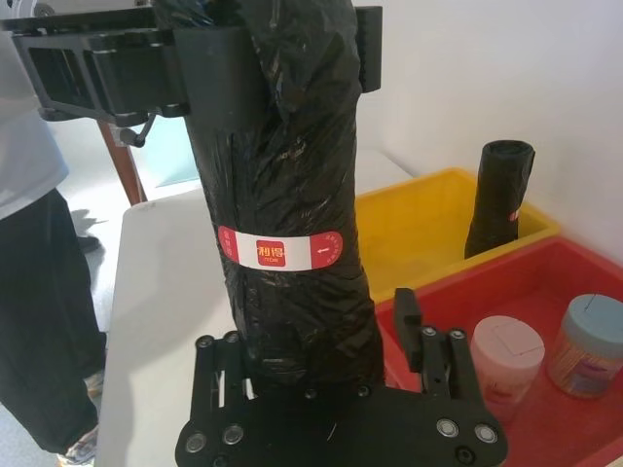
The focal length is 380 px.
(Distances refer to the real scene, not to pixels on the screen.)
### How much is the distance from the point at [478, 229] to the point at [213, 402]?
14.5 inches

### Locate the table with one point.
[161, 311]

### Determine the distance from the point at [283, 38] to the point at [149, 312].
18.1 inches

